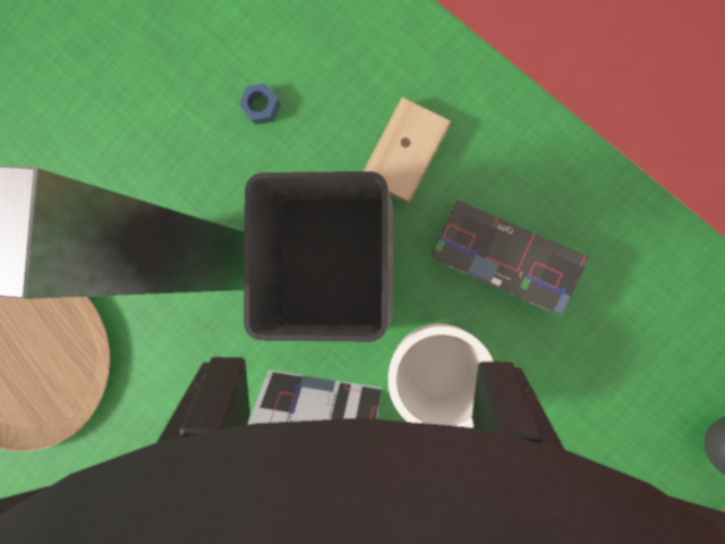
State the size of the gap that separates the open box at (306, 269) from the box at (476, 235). ~0.027 metres
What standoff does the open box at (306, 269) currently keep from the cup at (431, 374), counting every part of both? ~0.012 metres
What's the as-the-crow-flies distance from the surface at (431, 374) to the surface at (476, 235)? ~0.108 metres
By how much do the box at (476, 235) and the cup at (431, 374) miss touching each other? ~0.037 metres
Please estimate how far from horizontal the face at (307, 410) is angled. ~51°
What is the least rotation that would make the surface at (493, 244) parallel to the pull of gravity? ~90°
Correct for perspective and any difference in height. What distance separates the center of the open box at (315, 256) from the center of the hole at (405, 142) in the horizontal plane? ~0.100 metres
